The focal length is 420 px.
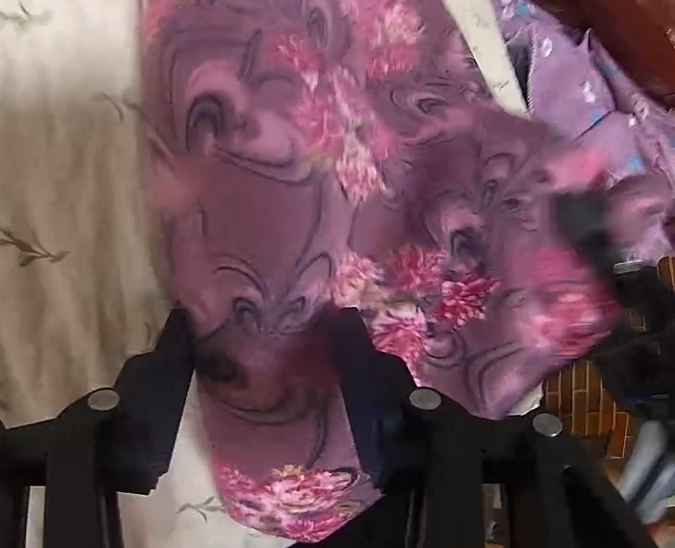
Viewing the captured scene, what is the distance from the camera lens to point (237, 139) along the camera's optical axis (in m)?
0.110

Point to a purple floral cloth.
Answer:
(285, 92)

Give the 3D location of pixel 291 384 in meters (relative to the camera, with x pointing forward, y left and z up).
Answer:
(0.118, 0.013, -0.032)

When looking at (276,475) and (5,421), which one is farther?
(276,475)

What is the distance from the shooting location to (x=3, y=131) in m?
0.088

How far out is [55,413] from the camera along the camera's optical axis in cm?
9.6

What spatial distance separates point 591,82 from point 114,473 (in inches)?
24.90

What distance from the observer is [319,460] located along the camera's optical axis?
0.123 m

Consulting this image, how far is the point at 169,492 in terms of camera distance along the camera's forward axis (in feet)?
0.412

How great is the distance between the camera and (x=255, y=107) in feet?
0.364

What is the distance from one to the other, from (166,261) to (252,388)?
0.049 m

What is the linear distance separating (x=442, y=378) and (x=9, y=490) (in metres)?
0.151

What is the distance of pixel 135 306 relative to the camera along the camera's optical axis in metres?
0.118

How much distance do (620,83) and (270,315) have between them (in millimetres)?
638

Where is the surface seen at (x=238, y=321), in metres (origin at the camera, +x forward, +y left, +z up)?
(0.113, 0.027, -0.013)

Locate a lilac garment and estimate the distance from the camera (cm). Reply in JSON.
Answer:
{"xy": [600, 85], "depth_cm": 46.8}

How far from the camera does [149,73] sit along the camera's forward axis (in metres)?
0.115
